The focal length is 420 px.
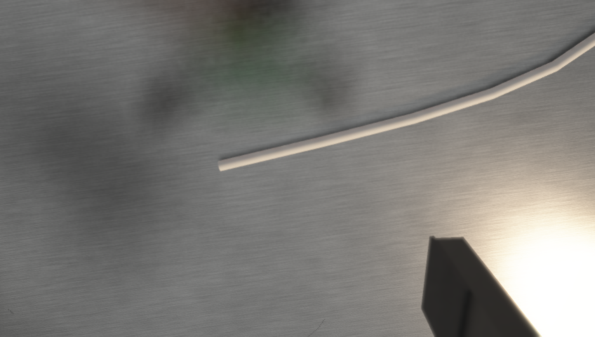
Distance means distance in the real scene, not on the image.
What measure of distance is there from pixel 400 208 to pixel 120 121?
0.410 ft

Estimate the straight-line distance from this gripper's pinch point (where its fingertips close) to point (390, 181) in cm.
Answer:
10.8

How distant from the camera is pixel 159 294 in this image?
7.86 inches

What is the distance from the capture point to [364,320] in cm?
21.1

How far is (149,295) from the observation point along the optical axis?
199mm

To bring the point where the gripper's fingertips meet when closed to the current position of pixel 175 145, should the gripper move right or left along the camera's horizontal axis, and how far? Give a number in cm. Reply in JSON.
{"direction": "left", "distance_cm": 2.8}

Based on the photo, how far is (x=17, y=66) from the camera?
158mm

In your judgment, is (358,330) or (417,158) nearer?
(417,158)

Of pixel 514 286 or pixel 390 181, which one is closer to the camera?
pixel 390 181

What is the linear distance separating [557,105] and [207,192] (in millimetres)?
152

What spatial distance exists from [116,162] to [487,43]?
157 mm

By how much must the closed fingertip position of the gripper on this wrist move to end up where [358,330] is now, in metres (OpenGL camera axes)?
(0.054, -0.056, -0.116)

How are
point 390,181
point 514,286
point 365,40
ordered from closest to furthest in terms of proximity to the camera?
point 365,40 → point 390,181 → point 514,286

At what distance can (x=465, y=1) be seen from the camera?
157 mm

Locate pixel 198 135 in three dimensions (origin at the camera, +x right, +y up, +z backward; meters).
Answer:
(-0.041, 0.014, -0.171)

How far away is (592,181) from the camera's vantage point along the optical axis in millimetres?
188

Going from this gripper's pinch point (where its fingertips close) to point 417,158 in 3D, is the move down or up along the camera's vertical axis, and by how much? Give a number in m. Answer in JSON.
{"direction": "up", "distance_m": 0.031}

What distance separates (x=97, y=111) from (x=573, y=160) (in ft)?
0.664

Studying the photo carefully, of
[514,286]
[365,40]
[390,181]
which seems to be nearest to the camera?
[365,40]

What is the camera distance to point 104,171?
0.575ft

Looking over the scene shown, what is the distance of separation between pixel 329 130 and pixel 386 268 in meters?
0.075

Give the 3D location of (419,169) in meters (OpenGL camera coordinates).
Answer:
(0.053, 0.000, -0.182)

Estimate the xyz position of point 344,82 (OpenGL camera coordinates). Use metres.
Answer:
(0.019, 0.034, -0.166)

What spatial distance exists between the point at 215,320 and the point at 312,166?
0.094 m

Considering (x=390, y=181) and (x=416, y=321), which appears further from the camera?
(x=416, y=321)

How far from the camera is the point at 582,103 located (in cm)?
17.4

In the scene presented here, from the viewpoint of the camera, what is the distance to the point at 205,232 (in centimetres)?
18.8
